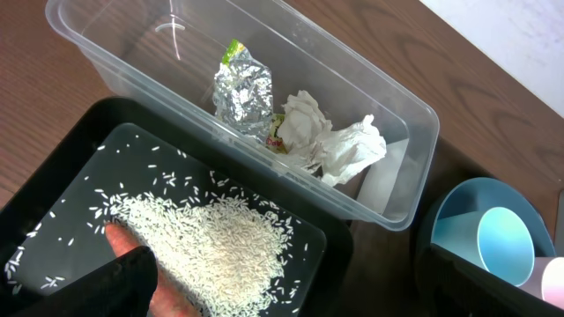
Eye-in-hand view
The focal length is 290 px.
The straight-line distance between the gripper tips and the black tray near (62, 186) is 24.1 cm.
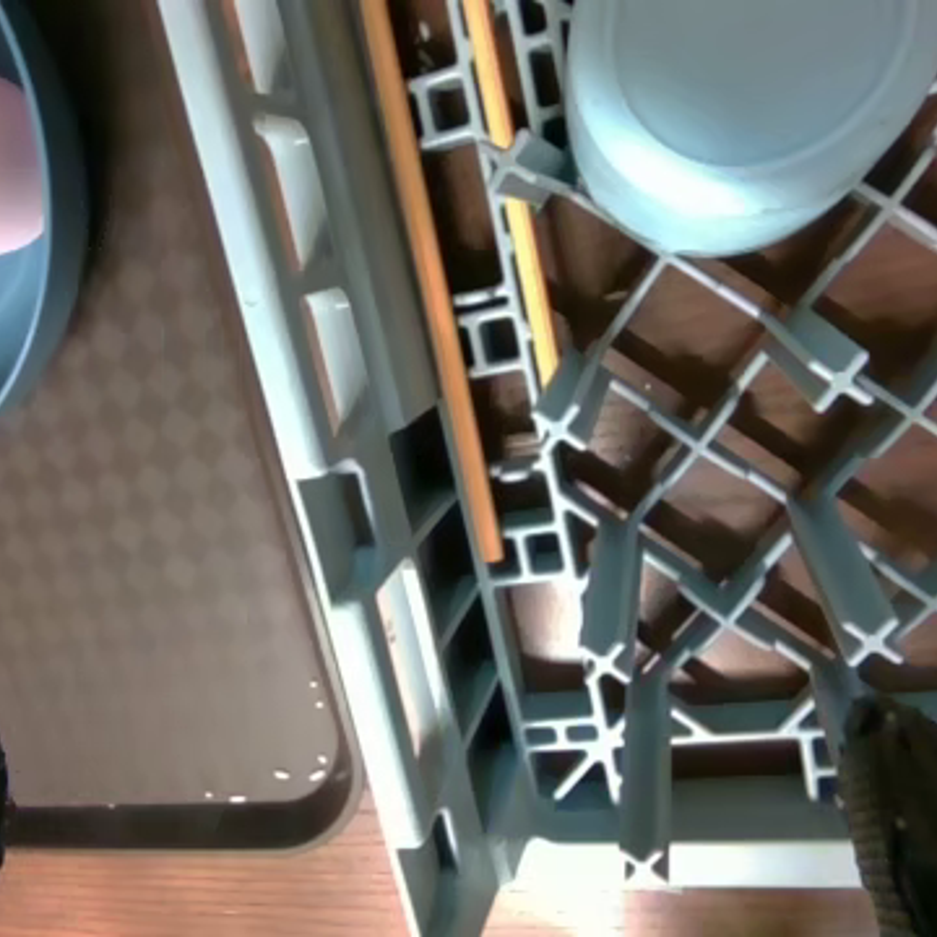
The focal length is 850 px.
The straight-line distance between the gripper tips and the blue cup near (763, 105) is 11.4 cm.
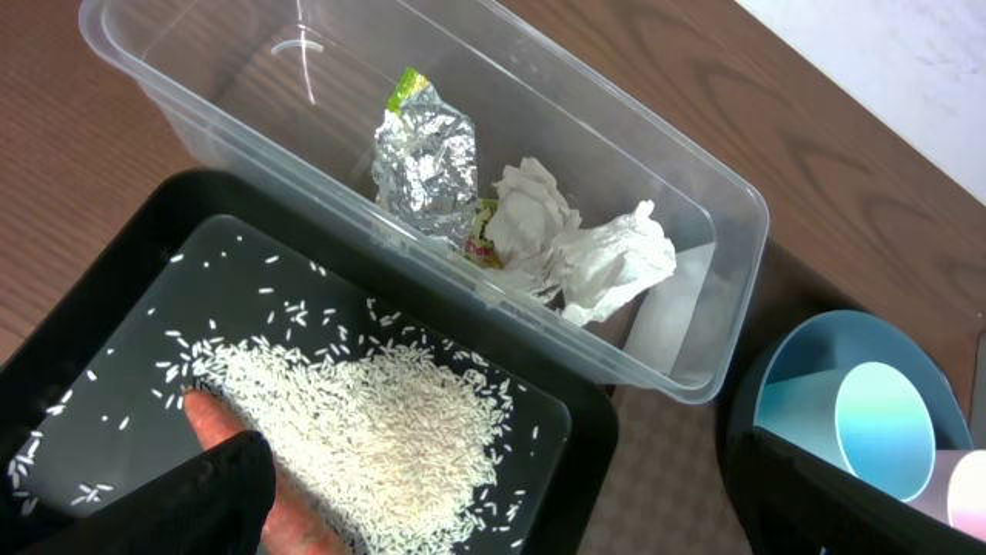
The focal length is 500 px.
The straight-line distance between the gripper tips and the loose white rice grains near (385, 432) is 19.6 cm.
